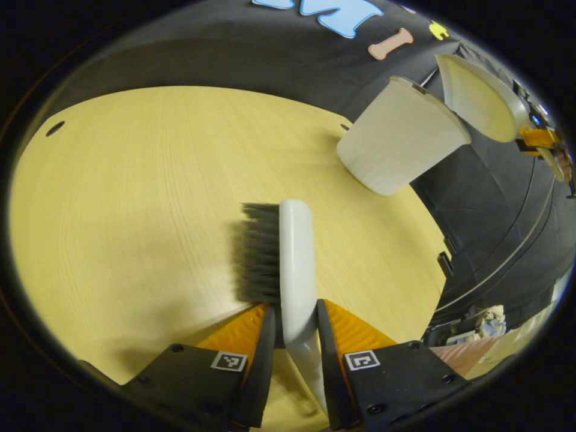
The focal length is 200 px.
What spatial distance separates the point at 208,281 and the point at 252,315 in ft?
0.177

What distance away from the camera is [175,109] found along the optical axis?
0.267 metres

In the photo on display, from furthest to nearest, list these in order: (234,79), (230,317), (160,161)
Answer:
(234,79) > (160,161) > (230,317)

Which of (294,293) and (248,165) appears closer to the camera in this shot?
(294,293)

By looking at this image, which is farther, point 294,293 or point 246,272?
point 246,272

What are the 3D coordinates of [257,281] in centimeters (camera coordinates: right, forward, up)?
(-2.6, 15.0, -6.2)

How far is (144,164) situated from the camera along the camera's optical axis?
0.585 ft

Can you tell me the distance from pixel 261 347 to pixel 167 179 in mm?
207

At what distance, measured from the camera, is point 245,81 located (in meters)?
0.484

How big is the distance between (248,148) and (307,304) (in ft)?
0.897

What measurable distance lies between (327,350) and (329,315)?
41 millimetres

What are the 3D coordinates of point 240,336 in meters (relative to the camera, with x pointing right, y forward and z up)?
(-0.029, 0.091, -0.082)

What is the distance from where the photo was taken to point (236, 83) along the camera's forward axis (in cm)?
47.2

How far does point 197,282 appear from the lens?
14.3 centimetres

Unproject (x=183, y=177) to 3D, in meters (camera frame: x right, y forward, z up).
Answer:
(-0.123, 0.199, 0.052)

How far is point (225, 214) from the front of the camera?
19.7 cm

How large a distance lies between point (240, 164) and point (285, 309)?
222 mm

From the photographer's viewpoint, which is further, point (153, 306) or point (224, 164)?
point (224, 164)

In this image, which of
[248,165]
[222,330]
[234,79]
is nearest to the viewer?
[222,330]

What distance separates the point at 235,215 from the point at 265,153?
0.528 ft

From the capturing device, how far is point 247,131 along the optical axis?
1.079 ft

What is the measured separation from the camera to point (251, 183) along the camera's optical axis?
0.248 metres

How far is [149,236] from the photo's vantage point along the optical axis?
5.55 inches
